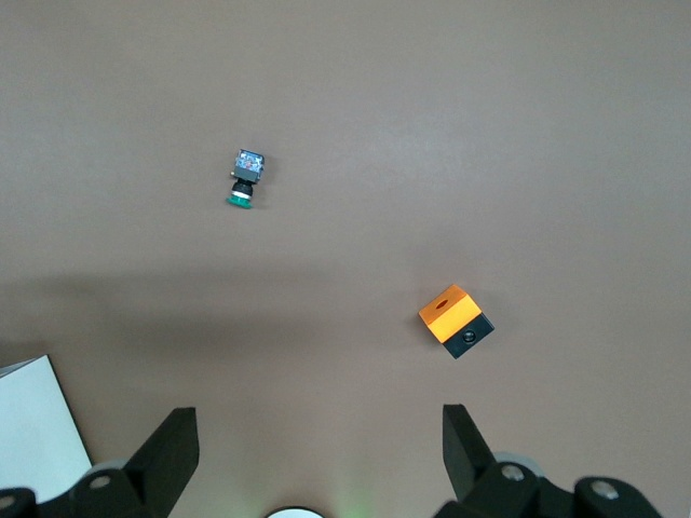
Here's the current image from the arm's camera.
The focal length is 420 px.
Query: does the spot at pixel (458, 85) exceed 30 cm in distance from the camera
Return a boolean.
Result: true
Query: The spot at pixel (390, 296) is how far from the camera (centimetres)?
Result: about 64.8 cm
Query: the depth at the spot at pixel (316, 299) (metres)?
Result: about 0.648 m
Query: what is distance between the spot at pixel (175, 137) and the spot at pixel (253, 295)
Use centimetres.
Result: about 26.0 cm
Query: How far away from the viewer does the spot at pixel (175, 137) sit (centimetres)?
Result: about 61.1 cm
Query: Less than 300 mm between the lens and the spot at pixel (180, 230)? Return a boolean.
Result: false
